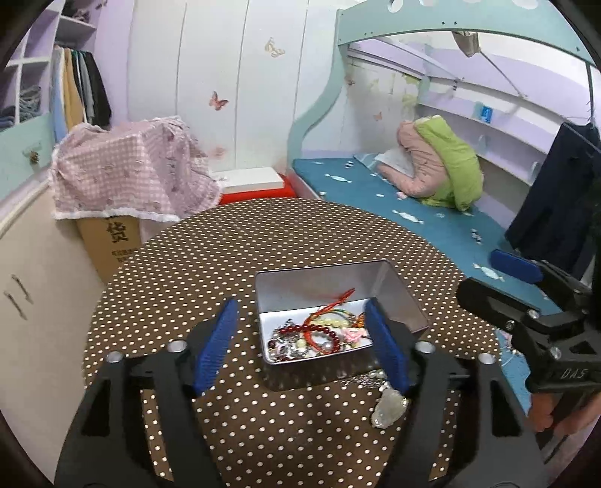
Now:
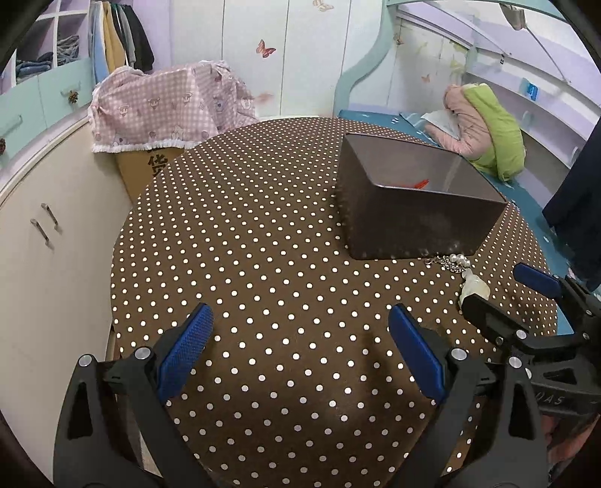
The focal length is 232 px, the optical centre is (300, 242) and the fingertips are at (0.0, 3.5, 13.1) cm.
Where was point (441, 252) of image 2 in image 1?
[359, 371]
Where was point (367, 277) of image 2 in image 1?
[282, 407]
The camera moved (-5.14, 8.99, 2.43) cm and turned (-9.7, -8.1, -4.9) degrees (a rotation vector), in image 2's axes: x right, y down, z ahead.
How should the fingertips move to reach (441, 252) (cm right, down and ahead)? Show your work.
In image 1: (359, 371)
Lens distortion: too large to triangulate
Estimated depth ≈ 17.4 cm
Right of the camera ≈ 12.3 cm
Down from the camera ≈ 0.9 cm
Offset = (right, down, depth) - fingertips = (12.3, 0.9, 17.4) - (0.0, 3.5, 13.1) = (12.3, -2.6, 4.3) cm
Between the fingers? no
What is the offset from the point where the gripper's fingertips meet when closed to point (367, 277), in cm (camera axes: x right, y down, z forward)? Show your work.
In image 1: (282, 407)
Lens distortion: too large to triangulate
Estimated depth ≈ 16.6 cm
Right of the camera ≈ 5.0 cm
Down from the camera ≈ 2.7 cm
Offset = (right, down, depth) - fingertips = (5.0, 2.7, 16.6) - (0.0, 3.5, 13.1) = (5.0, -0.8, 3.5) cm
Between the fingers? no
